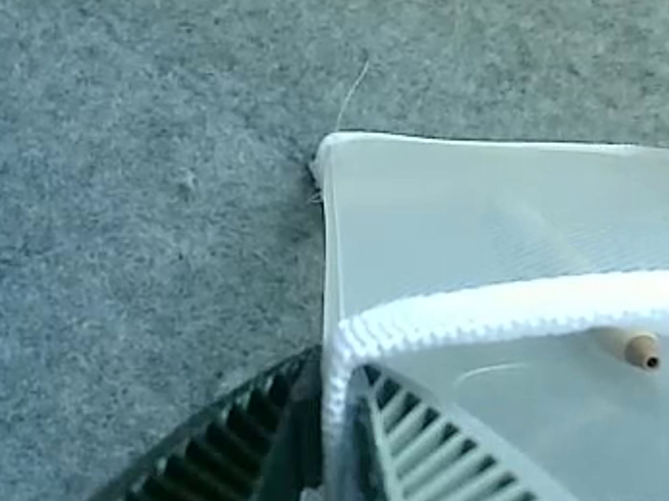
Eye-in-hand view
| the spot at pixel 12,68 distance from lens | 12.8 in |
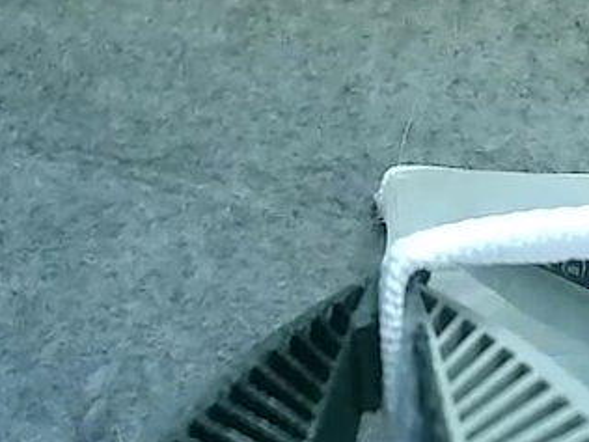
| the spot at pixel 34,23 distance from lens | 14.1 in |
